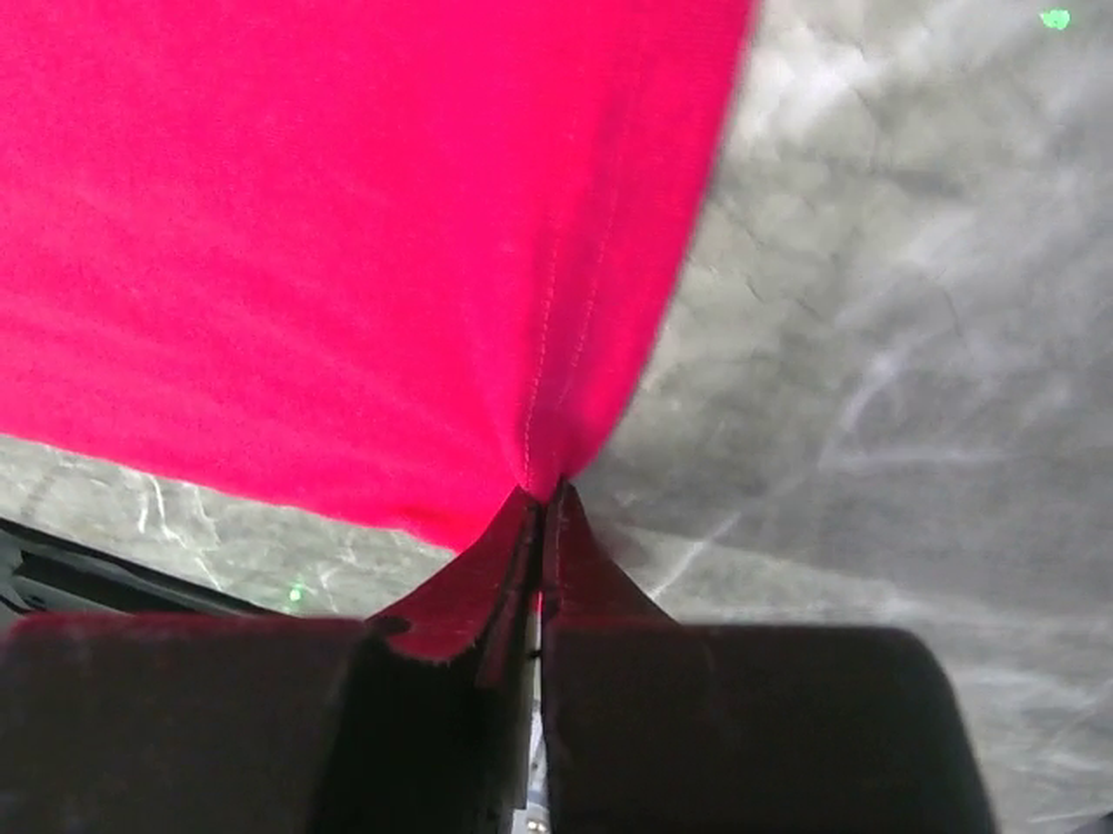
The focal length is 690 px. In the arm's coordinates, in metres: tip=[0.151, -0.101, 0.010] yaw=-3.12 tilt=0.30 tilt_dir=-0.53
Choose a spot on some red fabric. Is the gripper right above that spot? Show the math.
Red fabric: pixel (341, 256)
Where the gripper would land: (548, 490)
Error right in the image ≈ -0.038 m
Error up in the image ≈ 0.053 m
Image right, in the arm's axes = (cos(yaw), sin(yaw)) = (cos(-3.12), sin(-3.12)) = (-1.000, -0.022)
Image up, in the arm's axes = (-sin(yaw), cos(yaw)) = (0.022, -1.000)
Move = error right × image right + error up × image up = -0.038 × (-1.000, -0.022) + 0.053 × (0.022, -1.000) = (0.039, -0.052) m
New position = tip + move = (0.151, -0.101) + (0.039, -0.052) = (0.190, -0.153) m
Length of the move = √(0.039² + (-0.052)²) = 0.065 m
Lined up (within 0.02 m)? 0.065 ≥ 0.02, so no
